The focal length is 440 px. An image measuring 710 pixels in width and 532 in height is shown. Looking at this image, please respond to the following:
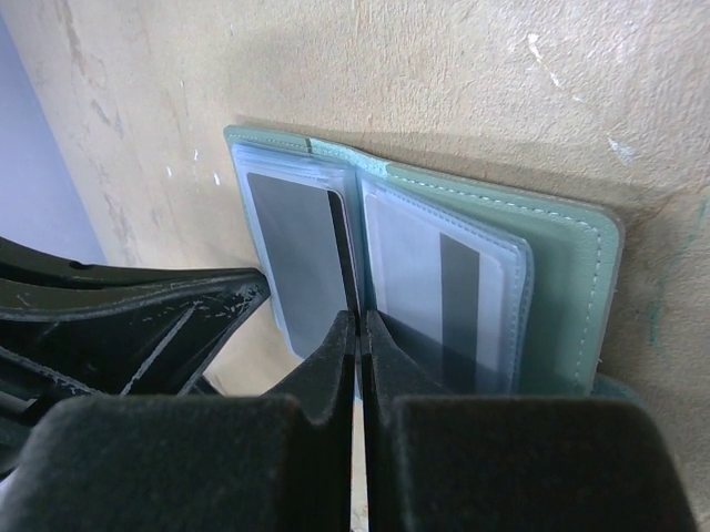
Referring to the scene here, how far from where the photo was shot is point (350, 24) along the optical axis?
0.387 ft

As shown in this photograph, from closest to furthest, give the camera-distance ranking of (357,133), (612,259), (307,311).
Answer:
(612,259), (357,133), (307,311)

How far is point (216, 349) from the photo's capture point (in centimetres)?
20.4

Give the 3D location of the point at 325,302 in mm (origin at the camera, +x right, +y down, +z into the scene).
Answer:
(-14, 11, 164)

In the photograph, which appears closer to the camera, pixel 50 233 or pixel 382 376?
pixel 382 376

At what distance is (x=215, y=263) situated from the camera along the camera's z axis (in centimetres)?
27.9

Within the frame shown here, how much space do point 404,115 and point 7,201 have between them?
65.5 centimetres

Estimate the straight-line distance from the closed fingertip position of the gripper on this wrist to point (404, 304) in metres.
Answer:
0.025

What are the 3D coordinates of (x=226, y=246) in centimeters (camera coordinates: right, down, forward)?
(-7.8, -1.5, 25.2)

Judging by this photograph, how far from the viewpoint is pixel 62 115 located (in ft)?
1.516

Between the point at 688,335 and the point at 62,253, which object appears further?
the point at 62,253

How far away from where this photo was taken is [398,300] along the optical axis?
13.1 centimetres

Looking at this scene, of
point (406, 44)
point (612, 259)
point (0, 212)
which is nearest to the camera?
point (612, 259)

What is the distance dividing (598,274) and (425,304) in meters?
0.047

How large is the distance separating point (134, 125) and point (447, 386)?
0.911 feet

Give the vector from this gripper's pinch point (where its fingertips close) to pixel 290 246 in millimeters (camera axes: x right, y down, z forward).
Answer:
(-26, -25, 15)

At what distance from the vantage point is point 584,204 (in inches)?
3.35

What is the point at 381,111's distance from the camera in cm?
12.2

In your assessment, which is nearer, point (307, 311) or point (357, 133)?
point (357, 133)

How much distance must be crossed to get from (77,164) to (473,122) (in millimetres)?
558

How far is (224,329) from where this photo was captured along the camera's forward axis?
0.202m

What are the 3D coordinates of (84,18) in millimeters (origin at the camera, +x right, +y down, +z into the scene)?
(-181, -166, 281)

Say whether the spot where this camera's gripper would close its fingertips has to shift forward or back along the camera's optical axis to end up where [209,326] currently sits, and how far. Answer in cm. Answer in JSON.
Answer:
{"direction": "forward", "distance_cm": 4.7}

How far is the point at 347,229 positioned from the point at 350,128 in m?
0.031

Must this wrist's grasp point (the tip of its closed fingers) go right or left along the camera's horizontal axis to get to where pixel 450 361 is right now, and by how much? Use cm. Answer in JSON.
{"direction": "right", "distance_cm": 2.5}

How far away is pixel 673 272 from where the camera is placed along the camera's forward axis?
83 mm

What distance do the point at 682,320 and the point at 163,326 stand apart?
0.589ft
